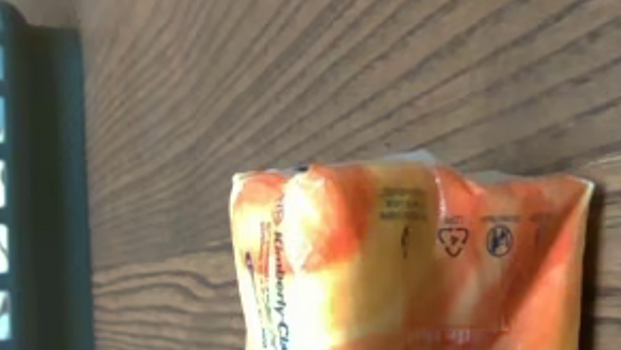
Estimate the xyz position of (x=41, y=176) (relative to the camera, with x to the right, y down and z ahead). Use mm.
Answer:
(-156, 1, 408)

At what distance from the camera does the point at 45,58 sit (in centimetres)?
42.8

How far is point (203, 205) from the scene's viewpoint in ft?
0.85

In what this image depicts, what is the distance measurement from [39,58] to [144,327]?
0.19 m

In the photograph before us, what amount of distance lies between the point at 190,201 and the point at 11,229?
0.552ft

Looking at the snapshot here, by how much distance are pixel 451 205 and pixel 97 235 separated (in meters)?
0.34

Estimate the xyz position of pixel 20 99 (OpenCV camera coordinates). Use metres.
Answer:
(-0.168, -0.043, 0.409)

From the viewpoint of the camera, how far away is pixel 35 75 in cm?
42.0

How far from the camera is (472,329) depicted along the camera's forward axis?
0.319ft

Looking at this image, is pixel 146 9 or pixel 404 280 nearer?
pixel 404 280

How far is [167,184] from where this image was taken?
294mm

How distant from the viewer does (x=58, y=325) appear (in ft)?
1.31

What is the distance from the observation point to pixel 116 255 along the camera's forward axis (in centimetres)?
36.6

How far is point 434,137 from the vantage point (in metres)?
0.14

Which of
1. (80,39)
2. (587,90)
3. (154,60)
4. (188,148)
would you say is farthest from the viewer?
(80,39)

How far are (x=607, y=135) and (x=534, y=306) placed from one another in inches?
1.16

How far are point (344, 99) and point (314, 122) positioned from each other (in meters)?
0.02

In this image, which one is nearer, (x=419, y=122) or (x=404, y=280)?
(x=404, y=280)

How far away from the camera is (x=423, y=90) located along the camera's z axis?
0.15m

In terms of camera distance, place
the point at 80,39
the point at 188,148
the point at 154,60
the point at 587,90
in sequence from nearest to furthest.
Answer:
1. the point at 587,90
2. the point at 188,148
3. the point at 154,60
4. the point at 80,39

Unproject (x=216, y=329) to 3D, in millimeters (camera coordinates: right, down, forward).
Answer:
(-33, 55, 247)

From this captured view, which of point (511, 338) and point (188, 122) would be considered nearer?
point (511, 338)

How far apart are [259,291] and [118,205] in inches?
11.30
